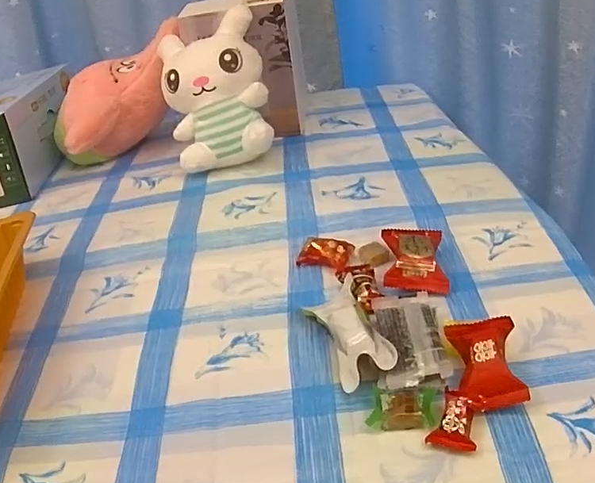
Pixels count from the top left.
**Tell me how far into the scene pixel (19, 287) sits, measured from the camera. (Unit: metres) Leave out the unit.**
0.526

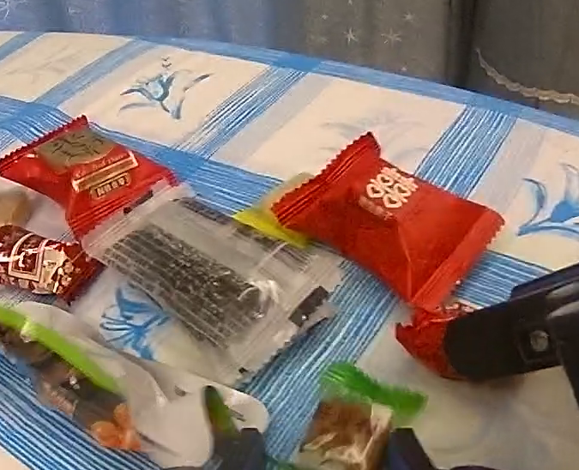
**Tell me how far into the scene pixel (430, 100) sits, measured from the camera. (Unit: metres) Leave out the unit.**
0.307

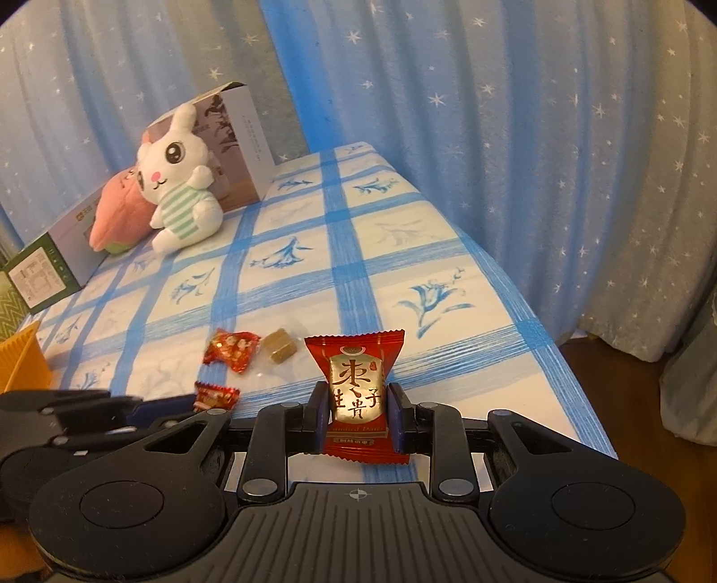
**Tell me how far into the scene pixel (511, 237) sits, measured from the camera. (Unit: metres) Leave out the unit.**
0.691

